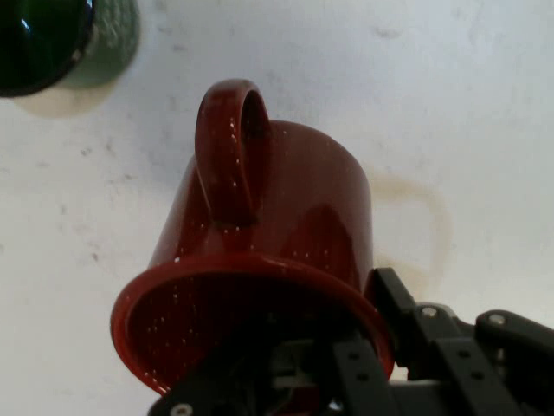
Question: What is the depth value of the spot at pixel [395, 160] (centimeters)?
Answer: 30.5 centimeters

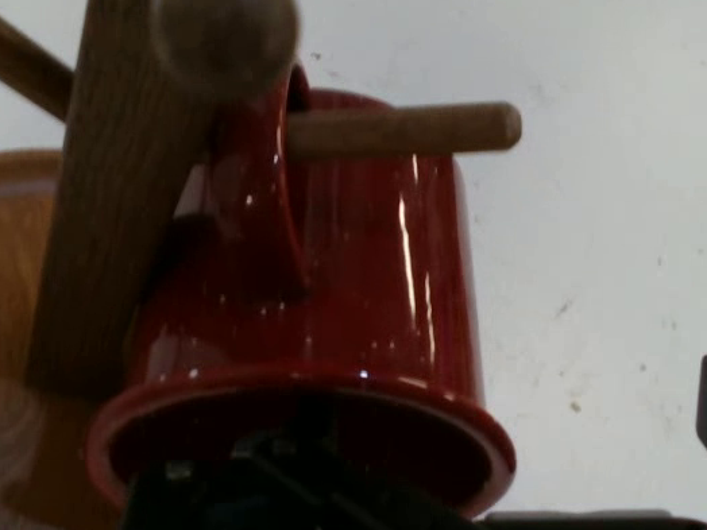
Question: What is the depth value of the spot at pixel [459, 219] (centimeters)?
Answer: 21.3 centimeters

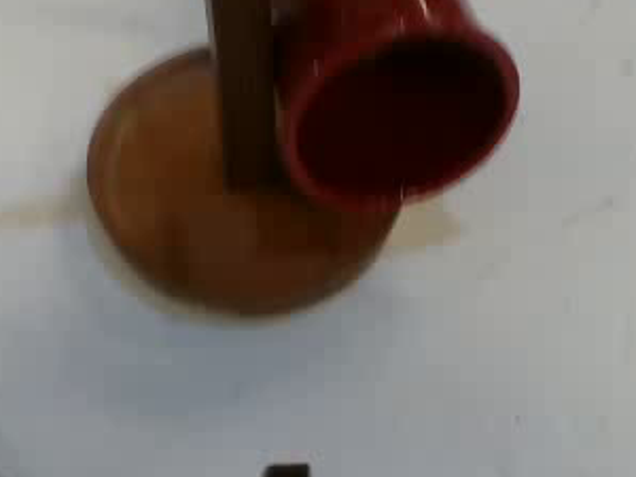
Question: What is the depth value of the spot at pixel [280, 181] (centimeters)?
Answer: 59.1 centimeters

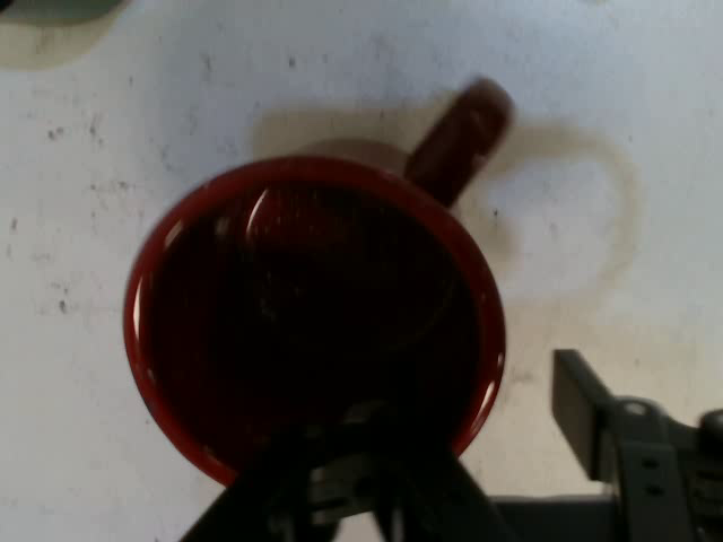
Question: What is the depth value of the spot at pixel [663, 338] (centimeters)?
Answer: 24.9 centimeters

